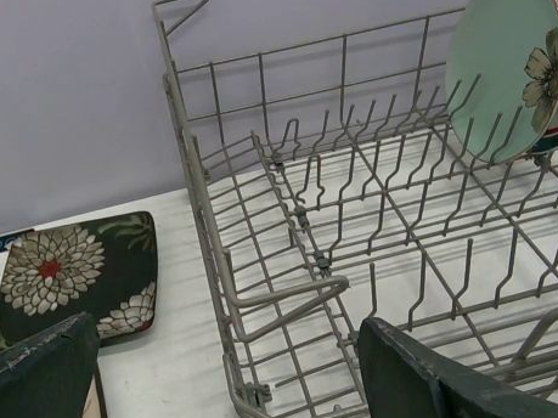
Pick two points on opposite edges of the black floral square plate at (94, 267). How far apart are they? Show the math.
Real size: about 19.4 cm
Edges: (0, 288), (155, 276)
Apparent size = sqrt((155 - 0)^2 + (288 - 276)^2) = 155 px
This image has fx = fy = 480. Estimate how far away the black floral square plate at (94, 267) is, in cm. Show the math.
Distance = focal length * real size / apparent size = 480 * 19.4 / 155 = 60.1 cm
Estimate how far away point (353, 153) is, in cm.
64.8
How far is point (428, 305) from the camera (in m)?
0.498
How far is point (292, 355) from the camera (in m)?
0.475
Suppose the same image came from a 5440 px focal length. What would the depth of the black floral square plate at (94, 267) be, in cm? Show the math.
Distance = focal length * real size / apparent size = 5440 * 19.4 / 155 = 680.9 cm
